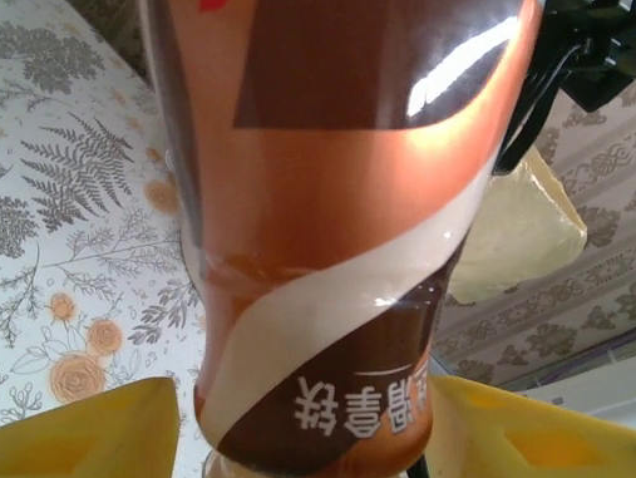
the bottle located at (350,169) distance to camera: 6.0 centimetres
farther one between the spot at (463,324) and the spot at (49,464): the spot at (463,324)
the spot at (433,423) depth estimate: 8.8 centimetres
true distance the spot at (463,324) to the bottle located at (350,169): 75.5 centimetres
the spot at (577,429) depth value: 7.2 centimetres
